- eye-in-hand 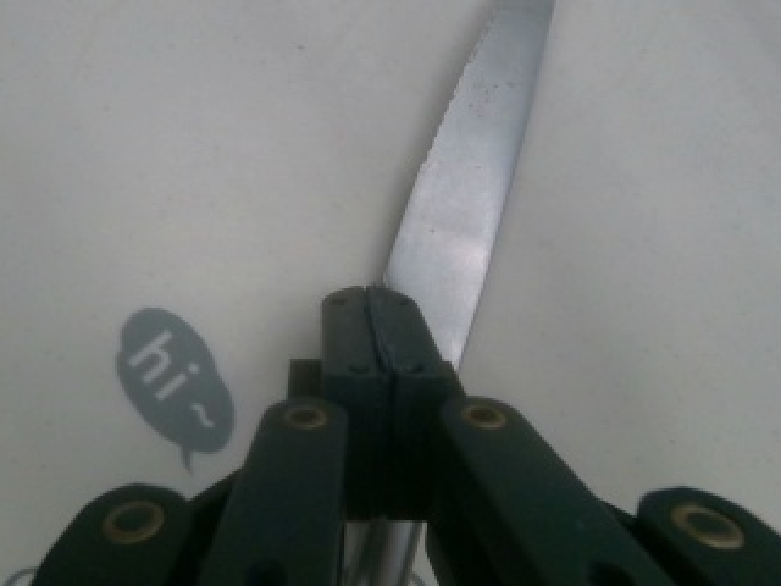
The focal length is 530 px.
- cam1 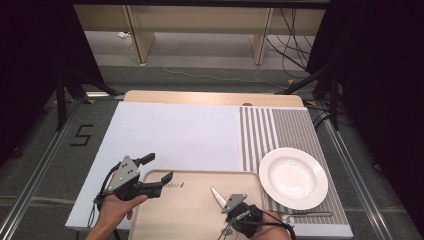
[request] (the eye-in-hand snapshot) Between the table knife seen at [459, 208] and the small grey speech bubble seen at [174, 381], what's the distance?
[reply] 67 millimetres.
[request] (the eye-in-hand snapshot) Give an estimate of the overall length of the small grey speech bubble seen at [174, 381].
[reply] 33 millimetres.
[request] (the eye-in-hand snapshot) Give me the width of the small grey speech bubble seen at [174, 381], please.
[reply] 18 millimetres.
